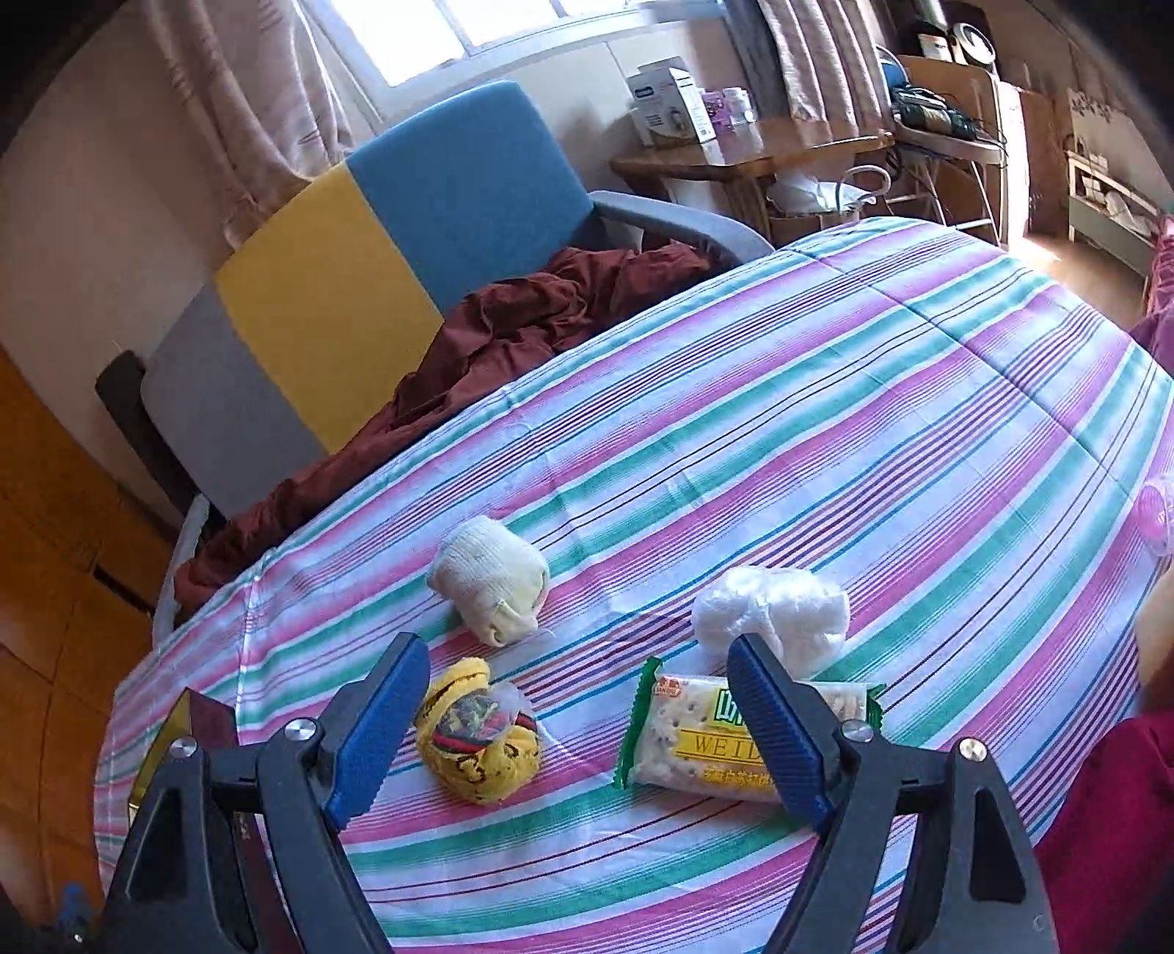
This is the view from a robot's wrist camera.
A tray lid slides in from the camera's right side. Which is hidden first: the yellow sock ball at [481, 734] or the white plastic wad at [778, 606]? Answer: The white plastic wad.
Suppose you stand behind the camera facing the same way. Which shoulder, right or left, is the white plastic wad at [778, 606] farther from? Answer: Left.
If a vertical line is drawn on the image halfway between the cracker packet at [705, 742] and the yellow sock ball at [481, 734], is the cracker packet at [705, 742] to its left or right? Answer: Right.
